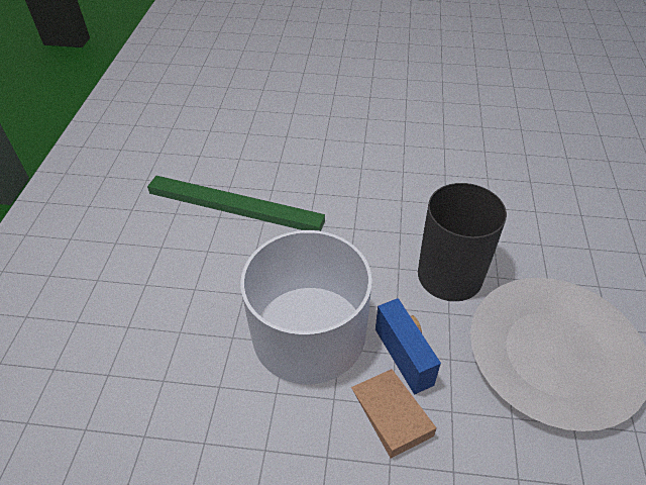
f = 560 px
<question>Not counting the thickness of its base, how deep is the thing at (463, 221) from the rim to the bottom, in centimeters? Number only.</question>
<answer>8.8</answer>
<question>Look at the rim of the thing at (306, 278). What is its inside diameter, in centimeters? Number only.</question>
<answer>10.3</answer>
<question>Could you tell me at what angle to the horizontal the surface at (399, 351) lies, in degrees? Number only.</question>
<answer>89</answer>
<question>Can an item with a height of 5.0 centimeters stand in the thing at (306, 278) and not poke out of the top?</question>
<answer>Yes.</answer>
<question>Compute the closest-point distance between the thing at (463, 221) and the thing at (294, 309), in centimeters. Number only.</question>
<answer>6.9</answer>
